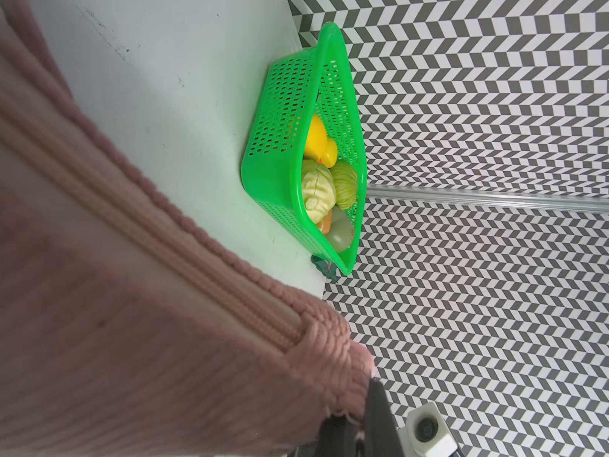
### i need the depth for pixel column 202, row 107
The depth is 0.280m.

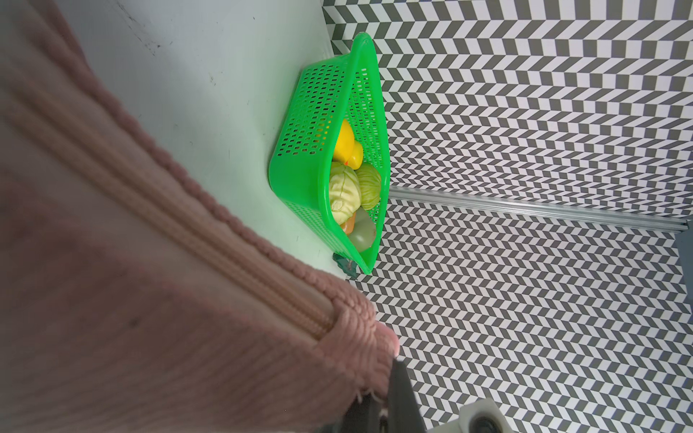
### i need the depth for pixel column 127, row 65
The depth is 0.159m.

